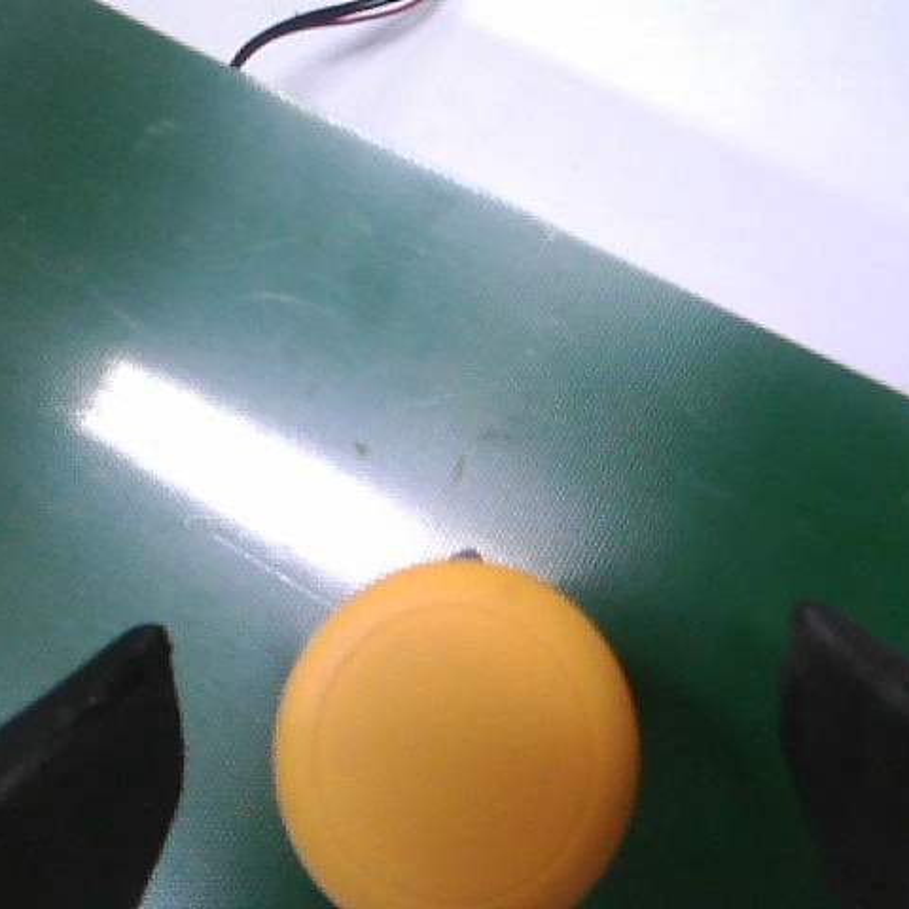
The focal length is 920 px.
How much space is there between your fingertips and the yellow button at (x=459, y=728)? Distance is 0.8 inches.
